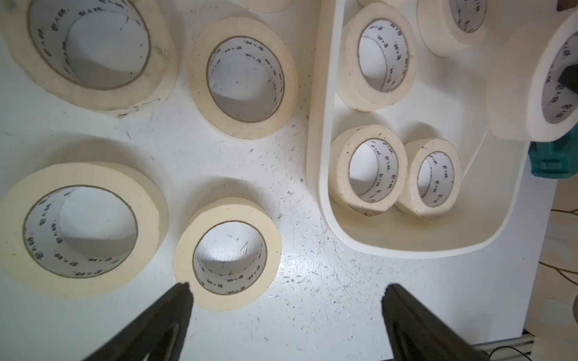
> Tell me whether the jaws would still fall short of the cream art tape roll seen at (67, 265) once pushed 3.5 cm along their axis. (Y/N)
Y
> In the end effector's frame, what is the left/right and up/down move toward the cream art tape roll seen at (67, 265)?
Left 20.5 cm / down 6.2 cm
